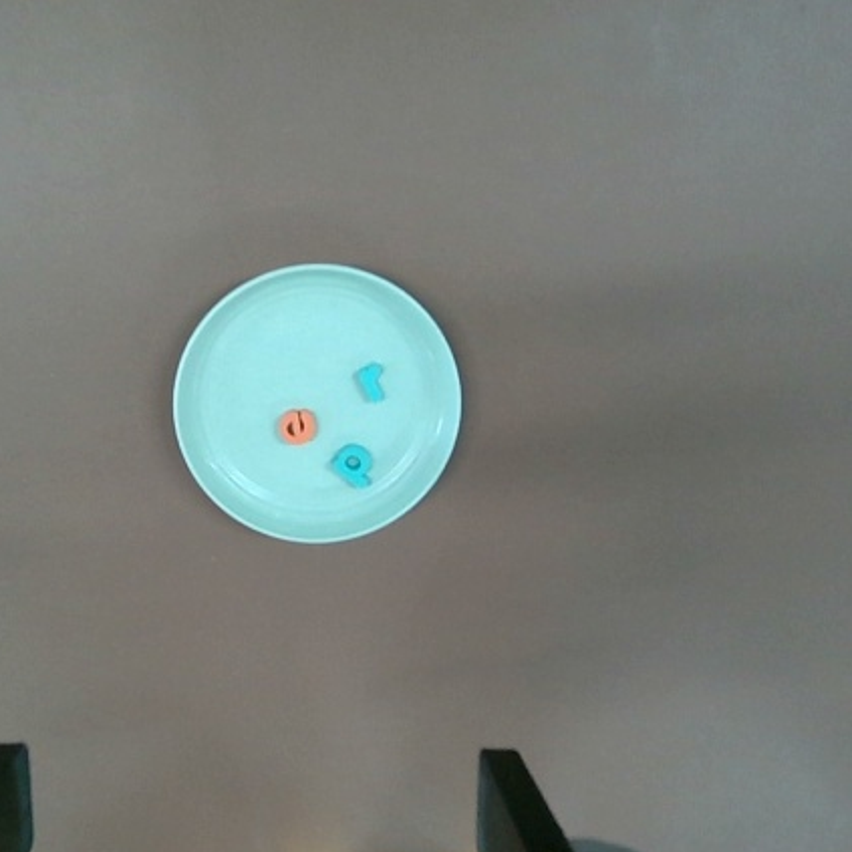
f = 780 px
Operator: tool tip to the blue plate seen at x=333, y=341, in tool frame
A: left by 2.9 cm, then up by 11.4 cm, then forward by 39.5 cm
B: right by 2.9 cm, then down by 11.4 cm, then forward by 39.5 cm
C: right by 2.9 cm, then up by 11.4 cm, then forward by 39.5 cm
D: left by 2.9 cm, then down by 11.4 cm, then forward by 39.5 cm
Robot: C
